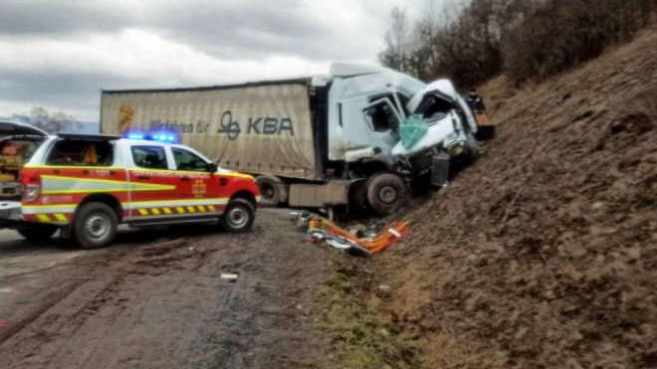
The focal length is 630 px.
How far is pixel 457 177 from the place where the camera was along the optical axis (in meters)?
12.8

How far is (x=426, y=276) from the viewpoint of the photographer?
7478 millimetres

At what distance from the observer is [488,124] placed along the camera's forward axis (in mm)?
15051

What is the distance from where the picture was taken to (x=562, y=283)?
5328 mm

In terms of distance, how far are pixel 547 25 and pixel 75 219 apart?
14.1 m

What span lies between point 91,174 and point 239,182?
3.13 metres

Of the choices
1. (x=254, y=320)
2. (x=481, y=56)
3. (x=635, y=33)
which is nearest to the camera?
(x=254, y=320)

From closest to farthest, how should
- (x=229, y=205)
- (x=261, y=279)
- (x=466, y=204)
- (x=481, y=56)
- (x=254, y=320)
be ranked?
1. (x=254, y=320)
2. (x=261, y=279)
3. (x=466, y=204)
4. (x=229, y=205)
5. (x=481, y=56)

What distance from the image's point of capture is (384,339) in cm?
588

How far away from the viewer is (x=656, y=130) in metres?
7.22

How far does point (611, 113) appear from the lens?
9.06 metres

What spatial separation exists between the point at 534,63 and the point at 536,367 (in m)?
15.7

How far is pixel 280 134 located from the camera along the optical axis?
16286 mm

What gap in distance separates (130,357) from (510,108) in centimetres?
1513

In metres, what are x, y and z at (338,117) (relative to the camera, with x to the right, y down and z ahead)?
(0.25, -1.58, 14.97)

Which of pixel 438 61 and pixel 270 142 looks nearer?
pixel 270 142

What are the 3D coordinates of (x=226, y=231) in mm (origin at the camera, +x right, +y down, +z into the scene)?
(-1942, 888, 12000)

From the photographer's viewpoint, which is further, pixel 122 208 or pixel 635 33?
pixel 635 33

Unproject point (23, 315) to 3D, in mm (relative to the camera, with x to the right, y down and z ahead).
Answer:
(-2903, 1250, 5990)

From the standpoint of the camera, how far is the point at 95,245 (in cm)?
983

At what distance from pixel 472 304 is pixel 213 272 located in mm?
3612

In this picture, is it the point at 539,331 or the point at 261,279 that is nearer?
the point at 539,331

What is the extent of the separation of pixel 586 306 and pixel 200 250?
642 centimetres
